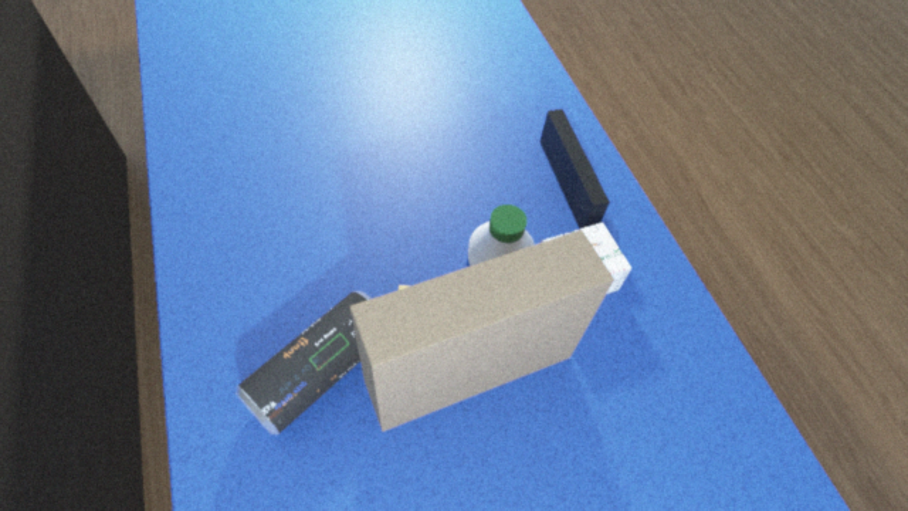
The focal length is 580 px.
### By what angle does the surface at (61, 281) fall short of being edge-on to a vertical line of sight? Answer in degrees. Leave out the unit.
0

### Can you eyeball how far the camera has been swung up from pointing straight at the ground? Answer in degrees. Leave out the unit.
33

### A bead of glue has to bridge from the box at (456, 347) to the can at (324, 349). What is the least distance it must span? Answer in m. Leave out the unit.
0.010

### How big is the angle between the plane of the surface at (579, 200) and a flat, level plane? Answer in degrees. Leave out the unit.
90

